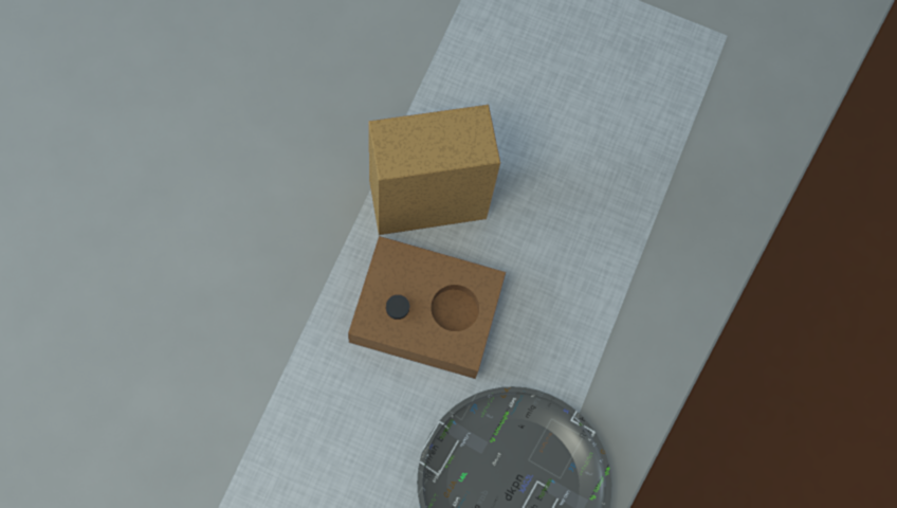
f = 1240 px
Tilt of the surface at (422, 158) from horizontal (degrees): 0°
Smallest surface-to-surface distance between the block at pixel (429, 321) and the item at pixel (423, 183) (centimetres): 1 cm
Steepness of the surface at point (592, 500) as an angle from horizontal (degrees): 22°
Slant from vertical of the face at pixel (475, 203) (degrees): 0°
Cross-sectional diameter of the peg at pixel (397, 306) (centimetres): 2 cm
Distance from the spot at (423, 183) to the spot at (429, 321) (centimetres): 11 cm
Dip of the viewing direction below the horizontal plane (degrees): 72°
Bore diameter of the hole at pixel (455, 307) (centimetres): 4 cm
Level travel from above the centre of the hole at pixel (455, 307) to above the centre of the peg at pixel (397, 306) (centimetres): 4 cm
